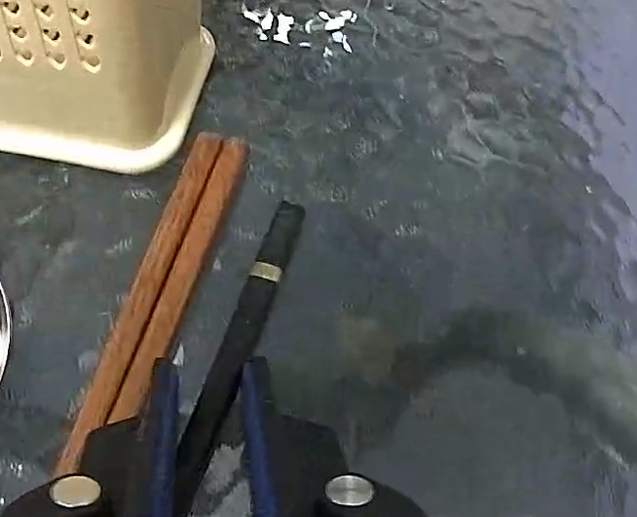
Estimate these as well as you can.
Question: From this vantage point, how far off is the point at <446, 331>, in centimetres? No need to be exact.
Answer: 15 cm

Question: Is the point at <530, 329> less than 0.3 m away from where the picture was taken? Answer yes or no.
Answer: Yes

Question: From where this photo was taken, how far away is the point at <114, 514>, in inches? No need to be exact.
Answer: 3 in

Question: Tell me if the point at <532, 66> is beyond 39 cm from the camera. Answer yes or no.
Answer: No

